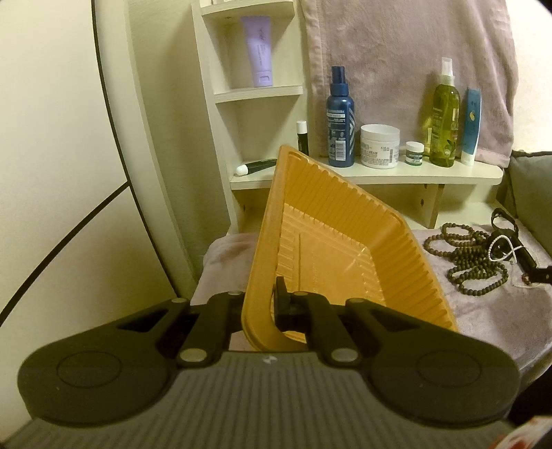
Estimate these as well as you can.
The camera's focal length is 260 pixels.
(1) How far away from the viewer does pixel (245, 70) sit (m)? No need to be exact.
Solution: 0.36 metres
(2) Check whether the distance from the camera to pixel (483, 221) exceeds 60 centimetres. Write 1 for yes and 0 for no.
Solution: 0
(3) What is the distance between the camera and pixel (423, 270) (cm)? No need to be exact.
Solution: 25 centimetres
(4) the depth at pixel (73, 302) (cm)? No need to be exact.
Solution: 28 centimetres
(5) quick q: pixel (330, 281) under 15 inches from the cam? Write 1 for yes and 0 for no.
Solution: 1
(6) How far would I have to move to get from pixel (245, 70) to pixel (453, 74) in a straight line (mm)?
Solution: 360 millimetres
